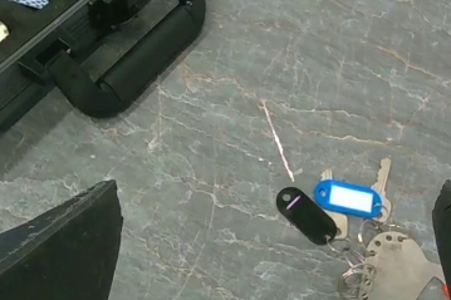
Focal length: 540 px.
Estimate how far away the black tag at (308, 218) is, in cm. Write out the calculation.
Physical span ~ 4.9 cm
Edge pixels: (280, 190), (331, 241)
Apparent span = sqrt((331 - 280)**2 + (241 - 190)**2) = 72 px
Distance from the camera = focal length * physical span / apparent span = 540 * 4.9 / 72 = 36.8 cm
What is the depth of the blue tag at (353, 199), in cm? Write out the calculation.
Physical span ~ 5.0 cm
Edge pixels: (313, 191), (382, 206)
Apparent span = sqrt((382 - 313)**2 + (206 - 191)**2) = 71 px
Distance from the camera = focal length * physical span / apparent span = 540 * 5.0 / 71 = 38.0 cm
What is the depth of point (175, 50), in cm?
40.7
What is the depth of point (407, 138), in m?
0.423
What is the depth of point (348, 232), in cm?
37.5
